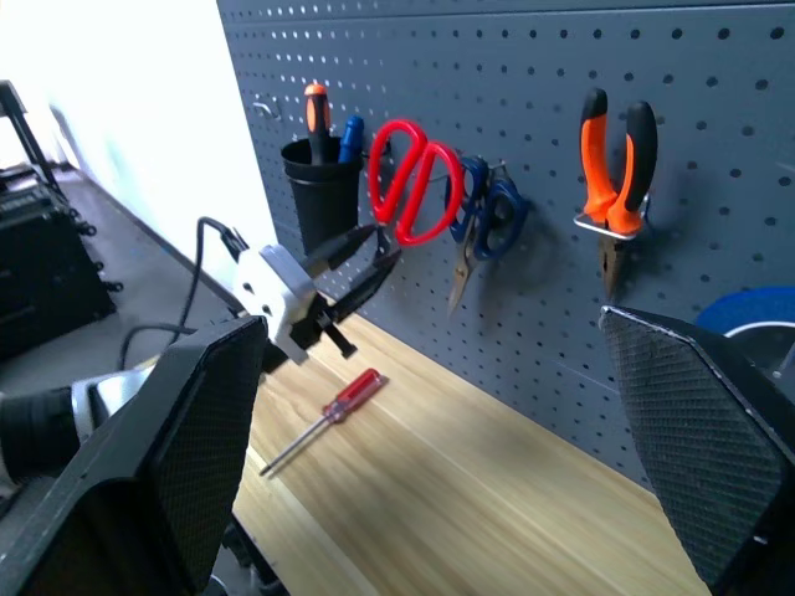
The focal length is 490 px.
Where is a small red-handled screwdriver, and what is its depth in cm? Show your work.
Position in the image: (349, 400)
Edges: (266, 472), (379, 373)
Apparent span = sqrt((379 - 266)^2 + (472 - 373)^2) = 150 px
Physical span ≈ 17.3 cm
Depth = focal length * physical span / apparent span = 490 * 17.3 / 150 = 56.5 cm
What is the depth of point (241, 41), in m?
0.629
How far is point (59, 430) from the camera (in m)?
0.342
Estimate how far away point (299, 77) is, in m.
0.565
